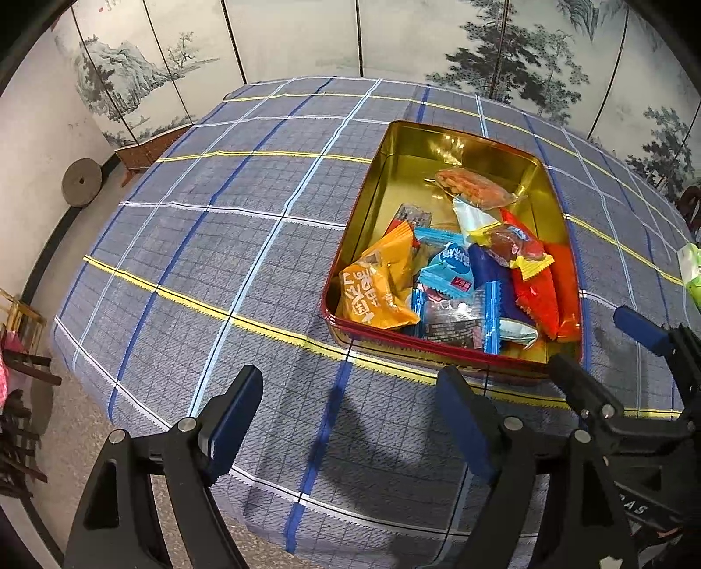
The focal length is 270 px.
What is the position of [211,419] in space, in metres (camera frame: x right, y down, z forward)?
(-0.046, 0.040, 0.074)

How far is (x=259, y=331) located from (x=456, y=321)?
5.55 inches

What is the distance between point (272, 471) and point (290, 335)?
0.328 feet

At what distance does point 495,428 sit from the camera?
0.070m

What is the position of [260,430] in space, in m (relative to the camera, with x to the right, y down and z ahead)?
(-0.062, 0.092, 0.163)

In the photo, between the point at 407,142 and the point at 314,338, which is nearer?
the point at 314,338

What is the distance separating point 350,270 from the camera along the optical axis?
0.165 meters

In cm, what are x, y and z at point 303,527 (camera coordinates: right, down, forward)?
(-3.1, 15.3, 13.0)

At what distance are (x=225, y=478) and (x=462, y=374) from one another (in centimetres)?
18.6

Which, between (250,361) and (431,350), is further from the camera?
(250,361)

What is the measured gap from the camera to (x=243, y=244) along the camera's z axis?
0.237 m

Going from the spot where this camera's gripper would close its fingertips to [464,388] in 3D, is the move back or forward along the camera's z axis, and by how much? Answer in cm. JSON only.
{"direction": "back", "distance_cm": 3.8}

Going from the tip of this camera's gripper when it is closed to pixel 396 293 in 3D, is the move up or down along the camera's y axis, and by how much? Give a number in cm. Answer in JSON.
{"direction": "up", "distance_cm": 3.8}

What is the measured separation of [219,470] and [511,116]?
0.597 metres

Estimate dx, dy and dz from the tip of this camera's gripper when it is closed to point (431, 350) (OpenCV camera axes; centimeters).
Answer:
(4.5, -0.6, 1.0)

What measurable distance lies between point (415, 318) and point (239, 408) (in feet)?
0.314

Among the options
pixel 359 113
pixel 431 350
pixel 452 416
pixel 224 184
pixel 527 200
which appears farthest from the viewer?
pixel 359 113

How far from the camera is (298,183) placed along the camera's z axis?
27.1 centimetres

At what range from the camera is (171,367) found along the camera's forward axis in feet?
0.612

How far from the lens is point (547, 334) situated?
6.26 inches

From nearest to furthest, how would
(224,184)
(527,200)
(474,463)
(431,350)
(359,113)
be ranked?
(474,463), (431,350), (527,200), (224,184), (359,113)

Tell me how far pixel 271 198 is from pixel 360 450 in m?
0.246

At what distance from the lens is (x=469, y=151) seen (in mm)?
246

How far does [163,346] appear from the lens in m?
0.195

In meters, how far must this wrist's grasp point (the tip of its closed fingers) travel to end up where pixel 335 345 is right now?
0.059

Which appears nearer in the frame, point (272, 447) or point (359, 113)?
point (272, 447)

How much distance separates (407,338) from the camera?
0.137 metres
